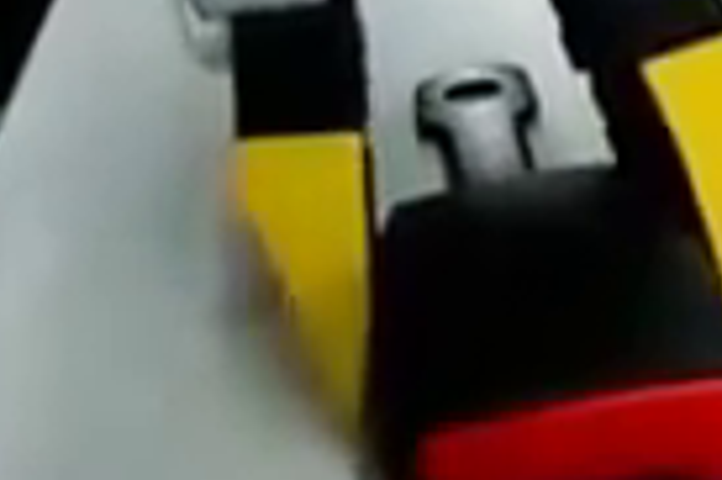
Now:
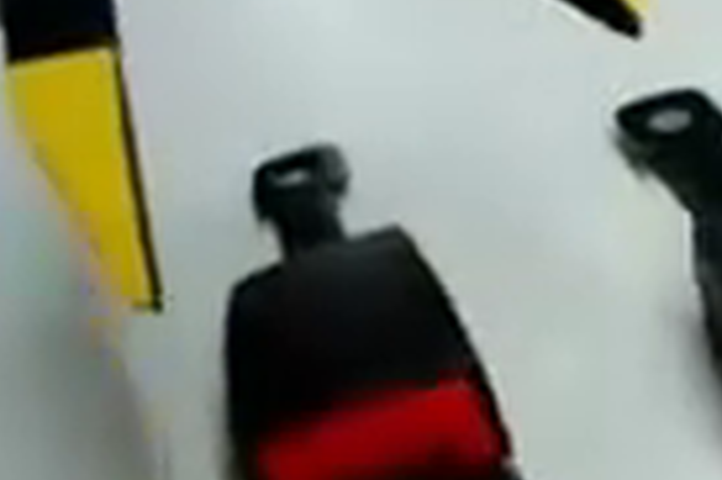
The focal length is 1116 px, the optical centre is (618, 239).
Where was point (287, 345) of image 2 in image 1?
[465, 316]
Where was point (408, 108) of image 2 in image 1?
hidden
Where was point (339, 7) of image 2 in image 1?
out of view
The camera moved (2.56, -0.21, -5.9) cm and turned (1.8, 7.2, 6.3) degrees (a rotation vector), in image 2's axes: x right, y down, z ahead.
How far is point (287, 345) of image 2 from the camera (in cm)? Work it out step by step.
In image 1: (465, 316)
Lens distortion: too large to triangulate
Depth by eye ~ 21.0 cm
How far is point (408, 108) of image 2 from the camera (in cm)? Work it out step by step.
In image 1: hidden, so can't triangulate
Depth by eye ~ 34.7 cm
